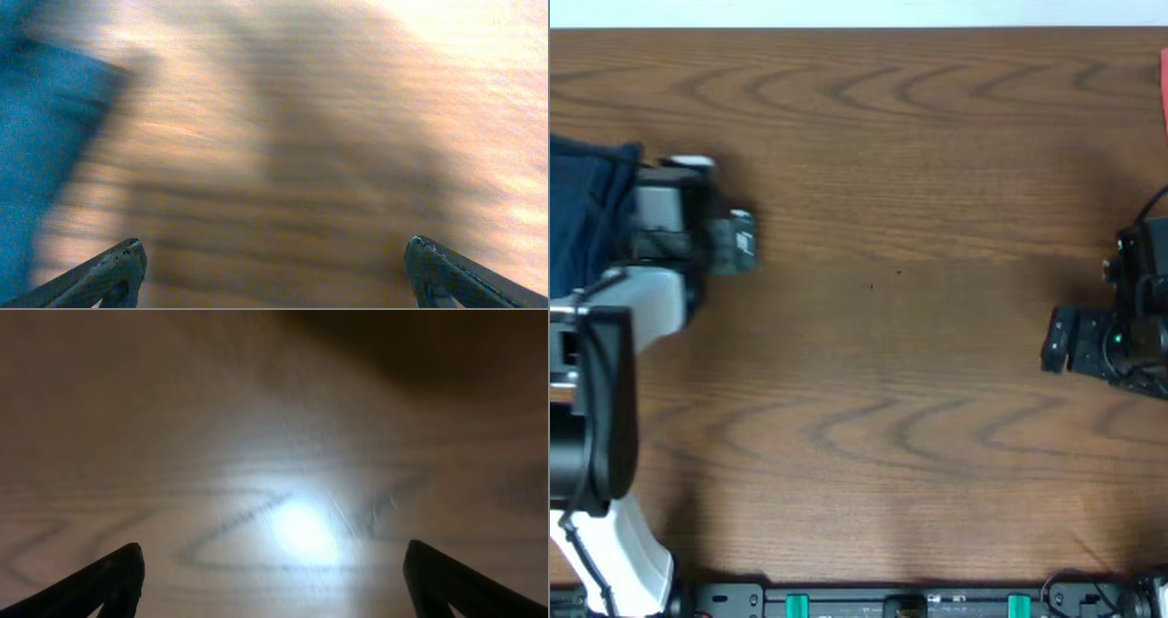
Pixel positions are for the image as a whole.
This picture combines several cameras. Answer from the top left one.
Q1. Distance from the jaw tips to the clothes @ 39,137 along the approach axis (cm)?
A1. 3.6 centimetres

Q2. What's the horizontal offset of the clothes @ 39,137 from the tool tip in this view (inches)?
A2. 3.9 inches left

